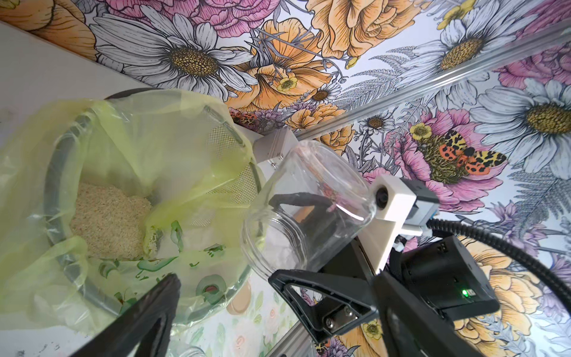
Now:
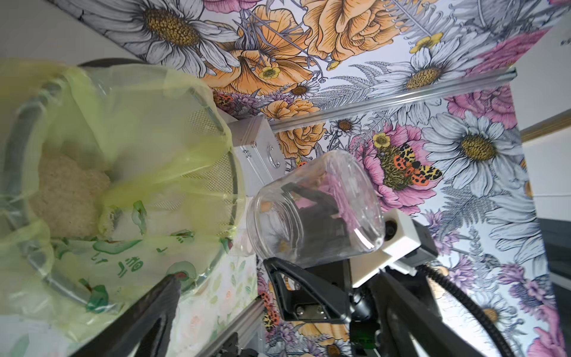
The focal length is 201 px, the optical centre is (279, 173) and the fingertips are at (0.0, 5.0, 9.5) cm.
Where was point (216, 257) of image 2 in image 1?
[245, 269]
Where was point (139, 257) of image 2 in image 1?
[174, 272]
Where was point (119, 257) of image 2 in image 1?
[158, 273]
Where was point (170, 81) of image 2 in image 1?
[185, 102]
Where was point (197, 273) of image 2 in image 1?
[227, 286]
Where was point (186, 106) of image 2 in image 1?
[205, 125]
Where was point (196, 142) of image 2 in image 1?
[219, 158]
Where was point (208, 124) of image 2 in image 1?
[228, 139]
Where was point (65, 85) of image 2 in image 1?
[93, 116]
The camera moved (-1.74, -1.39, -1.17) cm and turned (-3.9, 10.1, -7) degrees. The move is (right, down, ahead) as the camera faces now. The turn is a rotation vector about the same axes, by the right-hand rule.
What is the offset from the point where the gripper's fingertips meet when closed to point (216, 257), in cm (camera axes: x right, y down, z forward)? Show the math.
Same point in image 1: (245, 269)
Lens distortion: small
Corrected for the turn = (245, 269) rotated by (3.9, -10.1, 7) degrees = (198, 250)
Shift in x = 198 - 216 = -18 px
Pixels from centre = 198 - 279 = -81 px
Depth = (focal length * move right - pixels from centre * move ahead) / shift = (201 * (-1.74) - (-81) * (-1.17)) / (-18) = (-349.74 - 94.77) / (-18) = -444.51 / (-18) = 24.7 cm
Right of the camera ≈ -7.7 cm
Down from the camera ≈ 9.8 cm
From the fingertips = (right, down, depth) - fingertips = (-7.7, 9.8, 24.7) - (0.0, 5.0, 9.5) = (-7.7, 4.8, 15.2) cm
If I closed now, would that point be between the fingertips? no
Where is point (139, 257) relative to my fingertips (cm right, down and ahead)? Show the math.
Same point in image 1: (174, 272)
Lens distortion: small
Corrected for the turn = (174, 272) rotated by (3.9, -10.1, 7) degrees = (116, 250)
Shift in x = 116 - 139 = -23 px
Pixels from centre = 116 - 279 = -163 px
Depth = (focal length * move right - pixels from centre * move ahead) / shift = (201 * (-1.74) - (-163) * (-1.17)) / (-23) = (-349.74 - 190.71) / (-23) = -540.45 / (-23) = 23.5 cm
Right of the camera ≈ -16.4 cm
Down from the camera ≈ 9.3 cm
From the fingertips = (right, down, depth) - fingertips = (-16.4, 9.3, 23.5) - (0.0, 5.0, 9.5) = (-16.4, 4.3, 14.0) cm
If I closed now, would that point be between the fingertips? no
